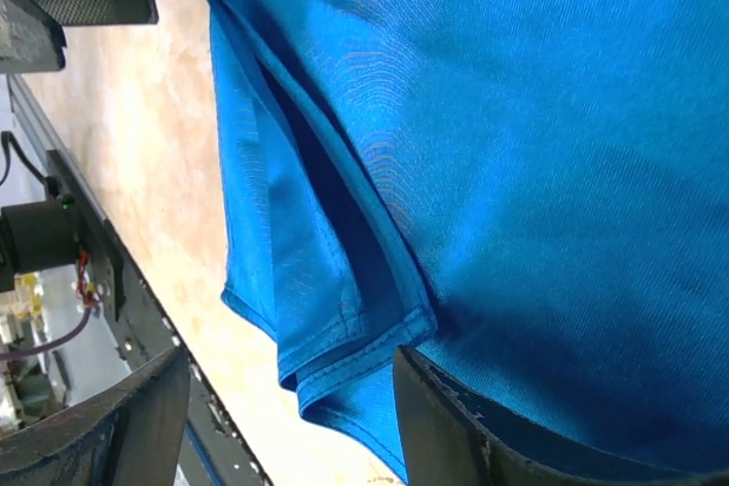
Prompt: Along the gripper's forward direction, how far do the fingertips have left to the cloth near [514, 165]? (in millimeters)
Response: 17

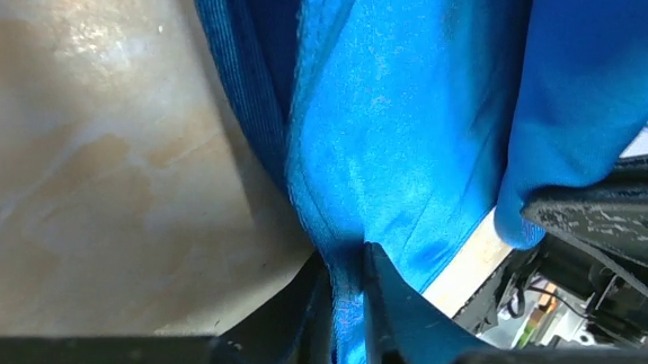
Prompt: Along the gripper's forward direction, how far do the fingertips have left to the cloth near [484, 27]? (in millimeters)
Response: 50

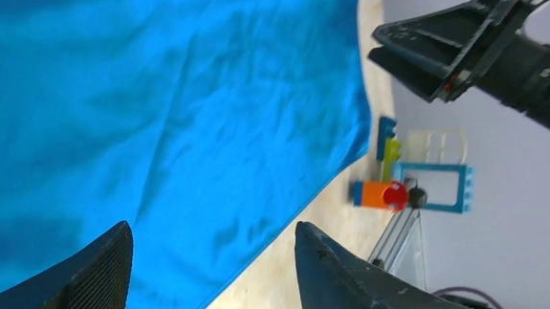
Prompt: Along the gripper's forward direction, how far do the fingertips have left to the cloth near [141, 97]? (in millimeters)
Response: 130

